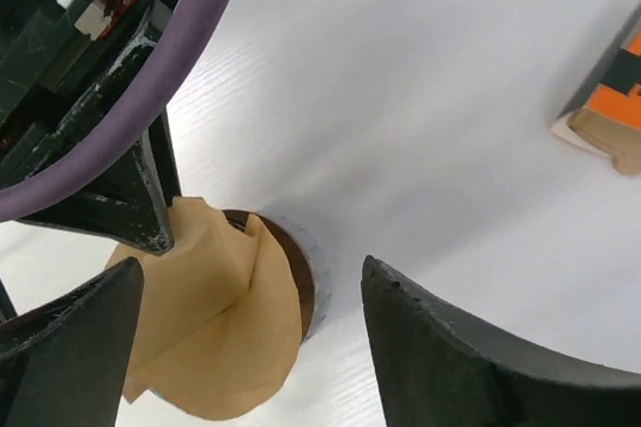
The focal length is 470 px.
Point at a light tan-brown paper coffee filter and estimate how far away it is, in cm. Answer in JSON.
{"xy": [217, 343], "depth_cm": 23.1}
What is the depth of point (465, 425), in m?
0.08
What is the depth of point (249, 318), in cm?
22.1
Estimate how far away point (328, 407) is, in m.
0.37
